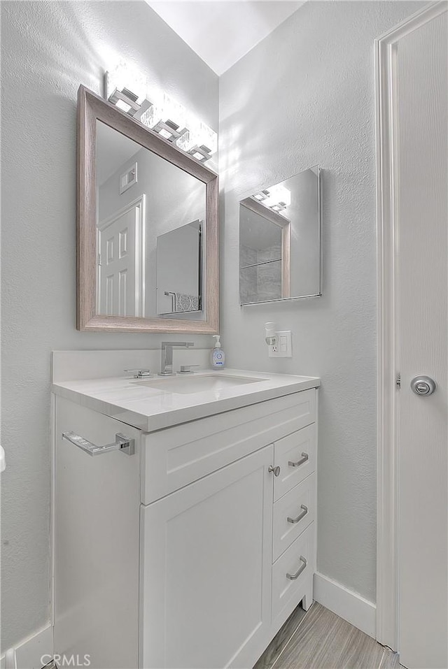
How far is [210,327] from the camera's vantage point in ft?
5.40

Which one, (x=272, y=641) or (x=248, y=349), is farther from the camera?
(x=248, y=349)

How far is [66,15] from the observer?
45.1 inches

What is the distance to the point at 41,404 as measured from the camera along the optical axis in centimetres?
107

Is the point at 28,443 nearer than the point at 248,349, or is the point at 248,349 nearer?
the point at 28,443

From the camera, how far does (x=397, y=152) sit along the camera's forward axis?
1117 mm

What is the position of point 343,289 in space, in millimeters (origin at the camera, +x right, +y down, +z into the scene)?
(454, -173, 1250)

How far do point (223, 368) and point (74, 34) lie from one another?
1.42 meters

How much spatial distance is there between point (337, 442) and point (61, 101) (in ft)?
5.18

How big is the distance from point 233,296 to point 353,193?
27.2 inches

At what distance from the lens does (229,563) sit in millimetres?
878

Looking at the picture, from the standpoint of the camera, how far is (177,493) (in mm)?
737

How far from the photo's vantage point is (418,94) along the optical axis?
1.06 metres

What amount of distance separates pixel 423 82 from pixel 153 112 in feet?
3.32

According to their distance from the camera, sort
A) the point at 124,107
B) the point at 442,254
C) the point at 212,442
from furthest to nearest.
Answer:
1. the point at 124,107
2. the point at 442,254
3. the point at 212,442

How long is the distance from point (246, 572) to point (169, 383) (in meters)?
0.66

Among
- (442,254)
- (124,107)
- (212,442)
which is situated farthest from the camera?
(124,107)

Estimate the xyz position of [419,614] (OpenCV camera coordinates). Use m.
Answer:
(0.62, 0.89, 1.04)

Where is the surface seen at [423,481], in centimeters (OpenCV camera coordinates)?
(63, 46, 104)

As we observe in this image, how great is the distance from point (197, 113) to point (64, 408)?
5.08 feet

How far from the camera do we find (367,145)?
3.93ft

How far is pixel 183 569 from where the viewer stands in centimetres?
76
